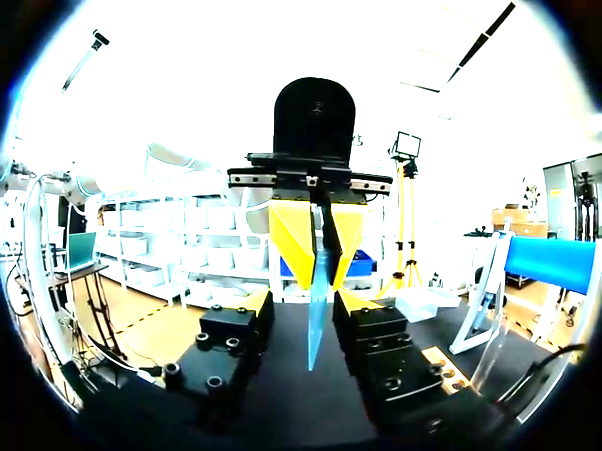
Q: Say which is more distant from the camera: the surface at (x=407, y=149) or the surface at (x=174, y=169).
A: the surface at (x=174, y=169)
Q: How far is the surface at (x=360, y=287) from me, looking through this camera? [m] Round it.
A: roughly 2.1 m
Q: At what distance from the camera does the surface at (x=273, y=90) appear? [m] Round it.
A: roughly 2.0 m
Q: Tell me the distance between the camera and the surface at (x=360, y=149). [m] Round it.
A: roughly 2.3 m
